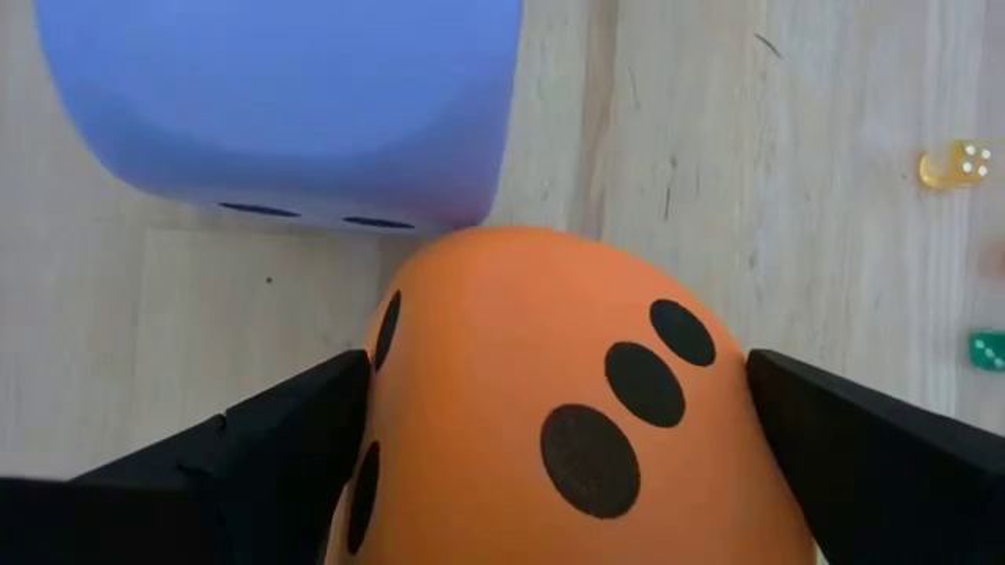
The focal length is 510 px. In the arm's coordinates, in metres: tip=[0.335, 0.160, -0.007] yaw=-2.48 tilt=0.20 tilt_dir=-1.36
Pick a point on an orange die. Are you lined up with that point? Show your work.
Orange die: pixel (548, 391)
Spot straight below the gripper: (556, 370)
Error right in the picture ≈ -0.007 m
Error up in the picture ≈ 0.007 m, after correcting for the viewing angle (in raw pixels, the point is below the landing spot)
Picture right, in the arm's axes = (cos(yaw), sin(yaw)) = (cos(-2.48), sin(-2.48)) = (-0.789, -0.614)
Picture up, in the arm's axes = (-sin(yaw), cos(yaw)) = (0.614, -0.789)
Move = error right * picture right + error up * picture up = -0.007 * (-0.789, -0.614) + 0.007 * (0.614, -0.789) = (0.010, -0.001) m
New position = tip + move = (0.335, 0.160) + (0.010, -0.001) = (0.345, 0.159) m
Distance to move = sqrt(0.010^2 + (-0.001)^2) = 0.010 m
Lined up (within 0.02 m)? 0.010 < 0.02, so yes
